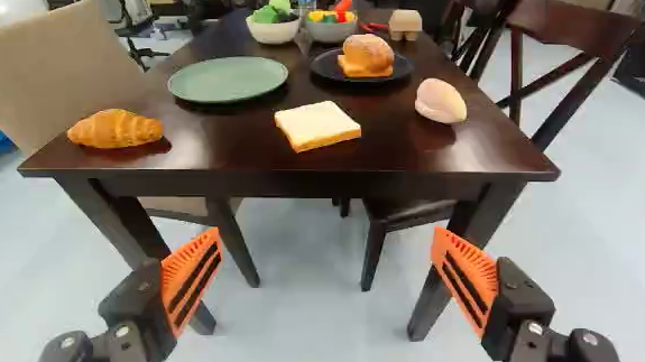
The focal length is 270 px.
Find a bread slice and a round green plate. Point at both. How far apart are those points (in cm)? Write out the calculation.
Bread slice: at (312, 126), depth ~ 42.5 cm
Round green plate: at (224, 79), depth ~ 61.9 cm
Difference in the image plane ~ 26.2 cm
Depth difference = 61.9 - 42.5 = 19.4 cm
Straight-line distance = sqrt(difference in the image plane**2 + depth difference**2) = sqrt(26.2**2 + 19.4**2) = 32.6 cm
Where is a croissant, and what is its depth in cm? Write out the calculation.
Position in the image: (110, 129)
Opposite edges: (67, 131), (162, 125)
Size in pixels = sqrt((162 - 67)**2 + (131 - 125)**2) = 95 px
True size ~ 14.3 cm
Distance from the camera = focal length * true size / size in pixels = 270 * 14.3 / 95 = 40.6 cm
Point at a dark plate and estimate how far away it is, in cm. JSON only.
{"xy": [324, 65], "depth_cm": 67.2}
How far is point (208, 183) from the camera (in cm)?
39.4
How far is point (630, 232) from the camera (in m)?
1.126
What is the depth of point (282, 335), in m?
0.848
